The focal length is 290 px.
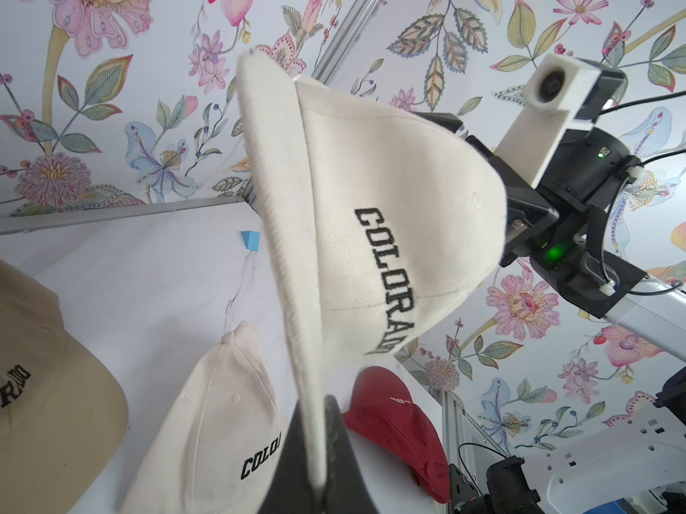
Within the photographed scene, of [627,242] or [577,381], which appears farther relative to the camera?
[577,381]

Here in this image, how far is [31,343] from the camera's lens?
235mm

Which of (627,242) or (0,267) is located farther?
(627,242)

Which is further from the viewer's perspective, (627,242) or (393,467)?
(627,242)

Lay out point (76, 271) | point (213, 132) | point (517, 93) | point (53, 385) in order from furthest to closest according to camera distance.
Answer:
point (517, 93), point (213, 132), point (76, 271), point (53, 385)

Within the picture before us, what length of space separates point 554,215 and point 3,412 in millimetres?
426

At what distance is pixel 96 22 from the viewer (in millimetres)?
304

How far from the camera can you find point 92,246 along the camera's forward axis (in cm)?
37.9

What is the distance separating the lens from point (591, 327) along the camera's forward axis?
67.8cm

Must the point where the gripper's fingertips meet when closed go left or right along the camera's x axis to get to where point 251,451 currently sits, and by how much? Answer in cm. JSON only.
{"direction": "left", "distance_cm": 8.5}

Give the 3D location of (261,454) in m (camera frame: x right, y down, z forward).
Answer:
(-0.085, 0.190, 0.295)

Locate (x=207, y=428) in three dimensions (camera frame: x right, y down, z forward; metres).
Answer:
(-0.131, 0.155, 0.272)

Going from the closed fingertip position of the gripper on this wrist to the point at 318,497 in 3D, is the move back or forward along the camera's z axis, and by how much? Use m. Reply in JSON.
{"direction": "back", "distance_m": 0.035}

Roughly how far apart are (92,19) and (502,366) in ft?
3.137

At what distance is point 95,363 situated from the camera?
0.289 metres

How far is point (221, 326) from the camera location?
0.445m

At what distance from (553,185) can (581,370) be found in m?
0.611

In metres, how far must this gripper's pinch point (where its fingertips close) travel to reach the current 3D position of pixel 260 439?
0.246

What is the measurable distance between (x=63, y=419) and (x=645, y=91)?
95.7 centimetres

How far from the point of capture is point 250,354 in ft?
1.010

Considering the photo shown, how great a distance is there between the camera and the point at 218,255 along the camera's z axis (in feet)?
1.804

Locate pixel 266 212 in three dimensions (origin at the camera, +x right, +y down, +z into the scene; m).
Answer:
(-0.021, -0.011, 0.076)

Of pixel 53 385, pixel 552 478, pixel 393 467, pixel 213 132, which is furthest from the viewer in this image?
pixel 213 132

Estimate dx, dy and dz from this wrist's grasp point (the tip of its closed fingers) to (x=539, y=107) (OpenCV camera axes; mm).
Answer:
(152, -152, 128)

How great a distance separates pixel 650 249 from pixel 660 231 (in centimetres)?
3.5

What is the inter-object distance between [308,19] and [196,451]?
2.257 ft

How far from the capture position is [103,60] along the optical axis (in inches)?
13.15
